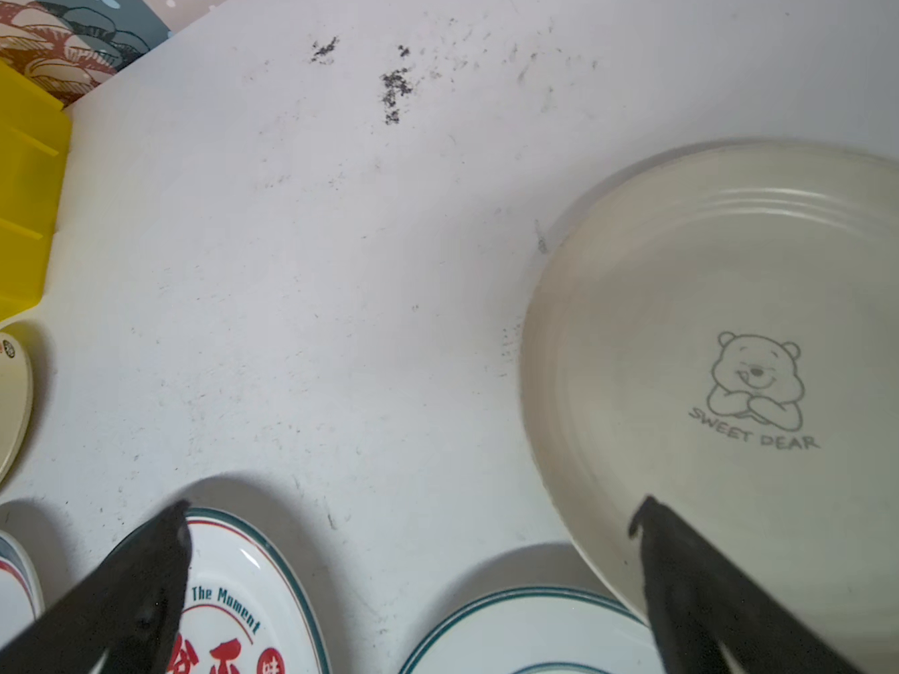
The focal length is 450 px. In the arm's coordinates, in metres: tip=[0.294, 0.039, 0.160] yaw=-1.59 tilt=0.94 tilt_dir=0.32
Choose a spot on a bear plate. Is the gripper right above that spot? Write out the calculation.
Bear plate: pixel (784, 375)
Going straight down, the gripper lands at: (538, 496)
Gap right in the image: about 0.111 m
Gap up in the image: about 0.045 m
Image right, in the arm's axes = (cos(yaw), sin(yaw)) = (cos(-1.59), sin(-1.59)) = (-0.019, -1.000)
Image up, in the arm's axes = (-sin(yaw), cos(yaw)) = (1.000, -0.019)
Move = gap right * image right + gap up * image up = 0.111 * (-0.019, -1.000) + 0.045 * (1.000, -0.019) = (0.043, -0.112) m
Goal = tip + move = (0.294, 0.039) + (0.043, -0.112) = (0.337, -0.073) m
Distance to move = sqrt(0.043^2 + (-0.112)^2) = 0.120 m
Lined up (within 0.02 m)? 0.120 >= 0.02, so no
